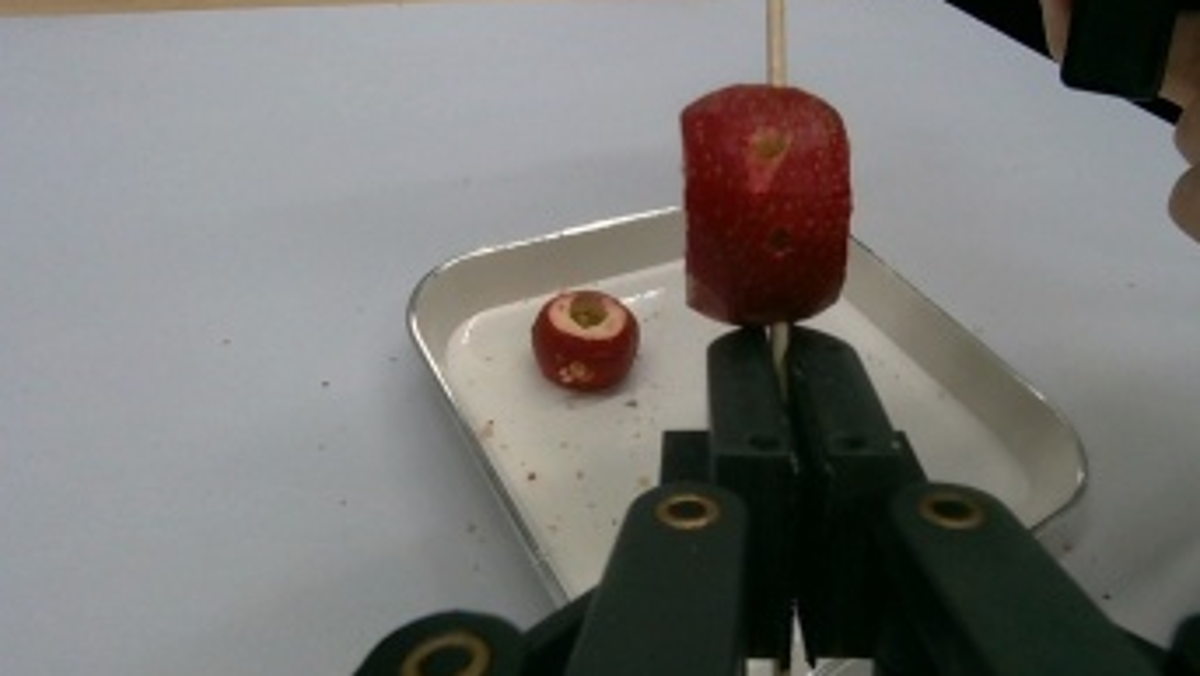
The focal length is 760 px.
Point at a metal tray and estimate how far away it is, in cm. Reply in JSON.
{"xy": [565, 443], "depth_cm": 19.7}
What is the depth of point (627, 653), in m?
0.05
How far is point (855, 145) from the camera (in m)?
0.37
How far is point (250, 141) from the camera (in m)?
0.28
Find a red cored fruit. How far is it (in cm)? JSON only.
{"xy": [586, 330], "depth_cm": 20.4}
